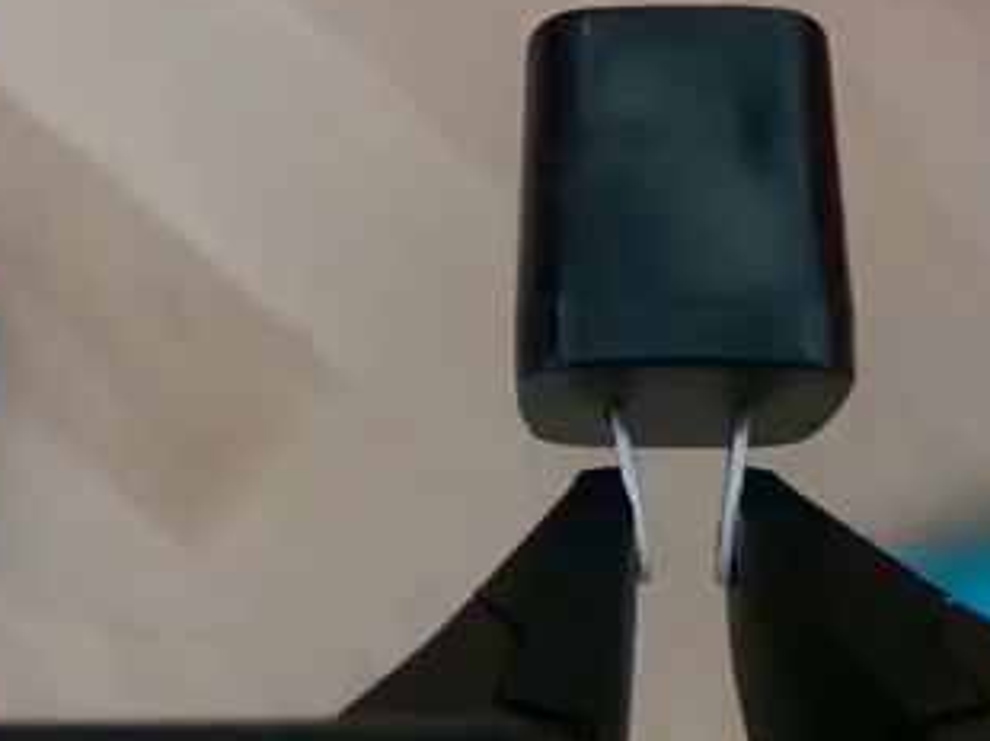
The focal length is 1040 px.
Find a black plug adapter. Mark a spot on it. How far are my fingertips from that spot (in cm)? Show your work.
Where the fingertips would meet: at (679, 514), depth ≈ 10.9 cm
Black plug adapter: at (681, 221), depth ≈ 9.0 cm
Ahead = object depth − fingertip depth = 9.0 − 10.9 = -1.9 cm
Right of the fingertips ≈ -0.2 cm
Down from the fingertips ≈ -2.9 cm
Total distance = √(ahead² + right² + down²) = √((-1.9)² + (-0.2)² + (-2.9)²) = 3.5 cm
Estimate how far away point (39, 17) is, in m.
0.176
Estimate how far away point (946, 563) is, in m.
0.187
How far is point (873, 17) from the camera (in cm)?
17.1
